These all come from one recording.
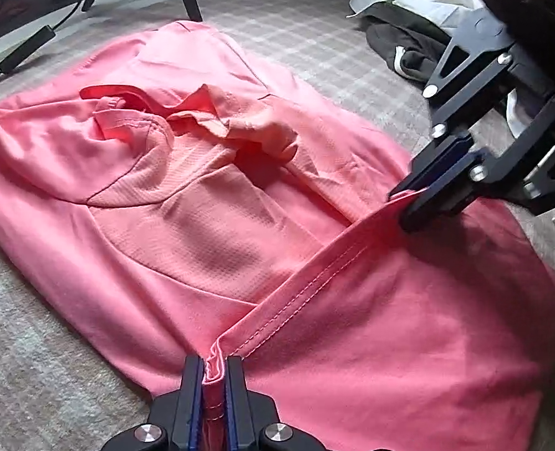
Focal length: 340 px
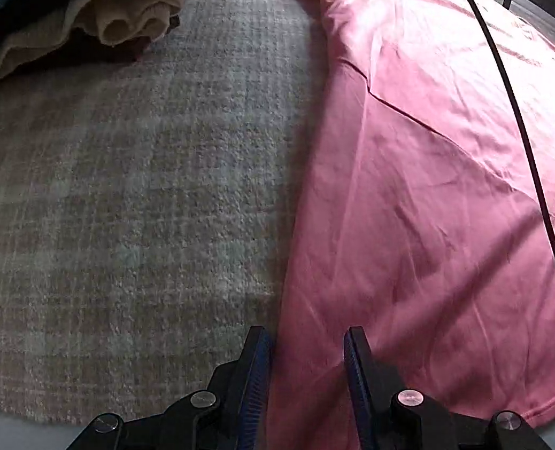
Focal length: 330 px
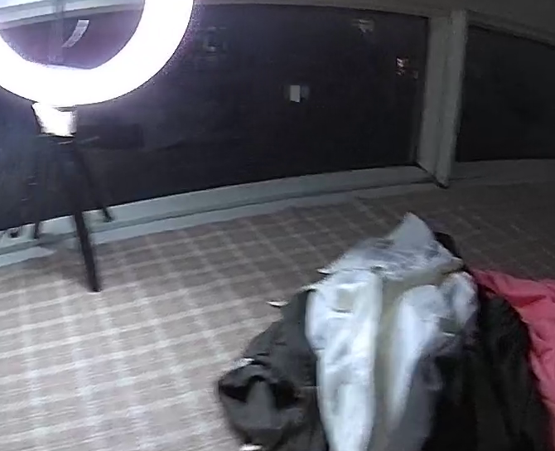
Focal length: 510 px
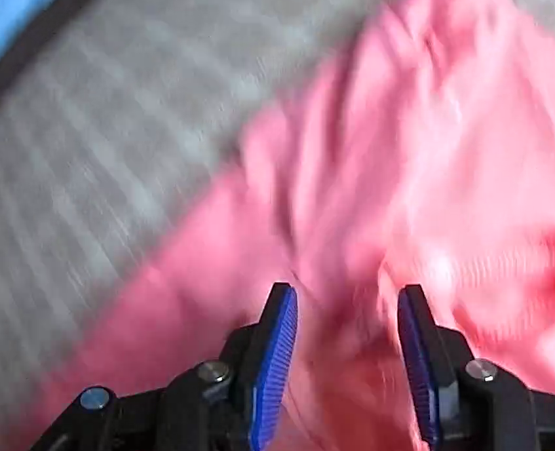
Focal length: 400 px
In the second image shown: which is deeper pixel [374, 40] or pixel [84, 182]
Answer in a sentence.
Pixel [374, 40] is the more distant one.
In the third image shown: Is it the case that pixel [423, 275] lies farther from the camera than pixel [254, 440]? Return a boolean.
True
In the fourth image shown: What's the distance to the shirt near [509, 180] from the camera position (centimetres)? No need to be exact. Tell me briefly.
Around 14 centimeters.
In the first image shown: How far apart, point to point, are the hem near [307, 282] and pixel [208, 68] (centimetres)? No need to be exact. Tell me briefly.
Around 21 centimeters.
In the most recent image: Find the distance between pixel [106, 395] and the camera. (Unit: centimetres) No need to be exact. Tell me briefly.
8 centimeters from the camera.
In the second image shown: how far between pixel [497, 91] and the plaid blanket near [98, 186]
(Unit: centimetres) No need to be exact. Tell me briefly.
33 centimeters
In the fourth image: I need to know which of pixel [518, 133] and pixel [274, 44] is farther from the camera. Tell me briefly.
Probably pixel [274, 44].
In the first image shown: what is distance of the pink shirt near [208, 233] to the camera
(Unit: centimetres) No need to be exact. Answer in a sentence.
The camera is 15 centimeters from the pink shirt near [208, 233].
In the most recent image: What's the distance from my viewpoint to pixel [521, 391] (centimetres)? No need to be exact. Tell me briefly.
Roughly 7 centimeters.
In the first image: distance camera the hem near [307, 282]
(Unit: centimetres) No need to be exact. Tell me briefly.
About 14 centimeters.
